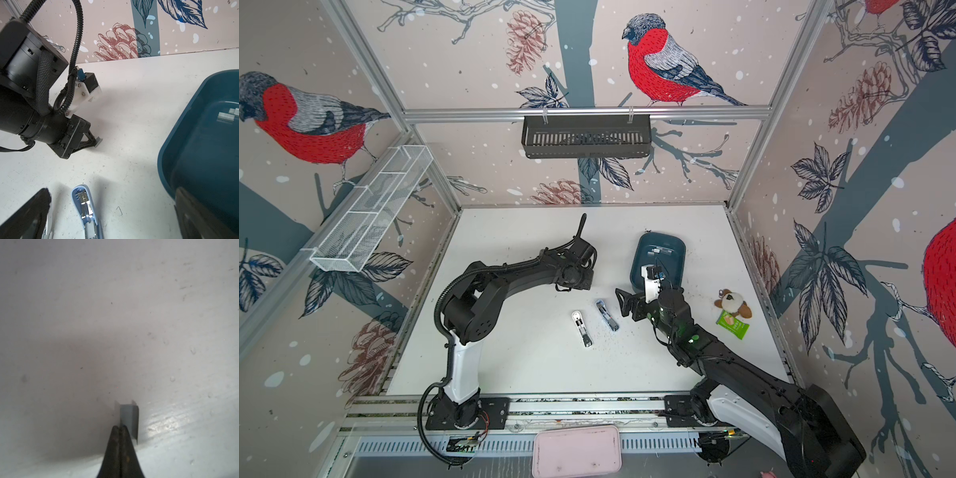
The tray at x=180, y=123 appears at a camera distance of 0.204 m.
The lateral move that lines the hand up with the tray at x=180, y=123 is 0.106 m right.
